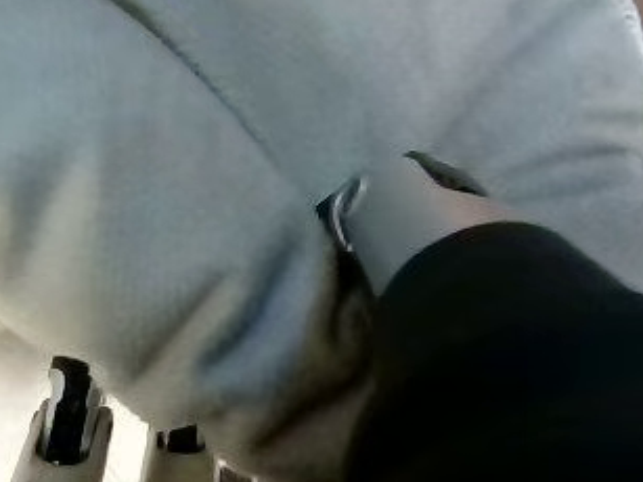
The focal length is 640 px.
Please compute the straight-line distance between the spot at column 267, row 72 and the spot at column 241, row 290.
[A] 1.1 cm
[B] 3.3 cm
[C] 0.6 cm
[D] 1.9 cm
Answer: [B] 3.3 cm
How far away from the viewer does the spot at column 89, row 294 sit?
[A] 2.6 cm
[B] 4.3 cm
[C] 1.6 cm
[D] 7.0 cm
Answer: [D] 7.0 cm
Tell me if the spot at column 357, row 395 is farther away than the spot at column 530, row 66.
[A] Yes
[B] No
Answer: [B] No
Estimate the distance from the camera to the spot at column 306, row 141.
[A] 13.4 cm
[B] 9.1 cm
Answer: [B] 9.1 cm
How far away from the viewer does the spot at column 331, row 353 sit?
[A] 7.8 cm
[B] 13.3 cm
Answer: [A] 7.8 cm
